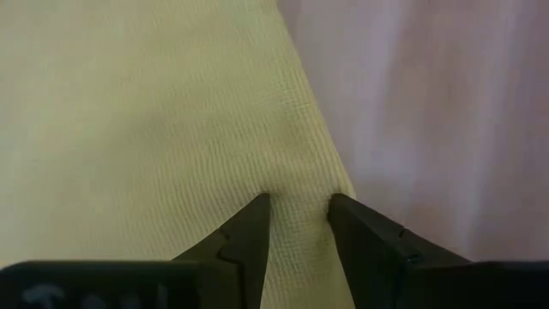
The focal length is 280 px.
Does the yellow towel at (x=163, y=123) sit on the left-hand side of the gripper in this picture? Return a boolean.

true

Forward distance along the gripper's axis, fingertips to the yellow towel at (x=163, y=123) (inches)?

Something like 0.5 inches.

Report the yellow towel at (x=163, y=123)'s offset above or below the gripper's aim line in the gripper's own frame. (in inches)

I'd say 1.1 inches up.

